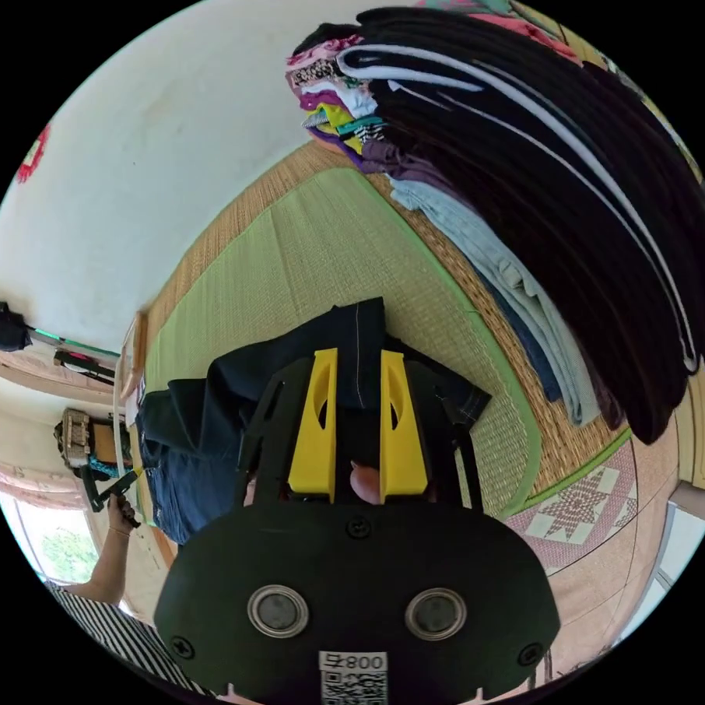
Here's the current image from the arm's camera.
<question>Depth to point x=182, y=375, please.</question>
<answer>55 cm.</answer>
<question>What's the distance to point x=329, y=279 from the camera position?</question>
<answer>Around 37 cm.</answer>
<question>Which of the green mat at pixel x=334, y=251 and point x=480, y=278 is at the greater distance from the camera?</question>
<answer>Farther: the green mat at pixel x=334, y=251</answer>
<question>I want the depth gap: how far behind point x=415, y=219 is point x=249, y=250?</question>
<answer>Point x=249, y=250 is 19 cm farther back.</answer>
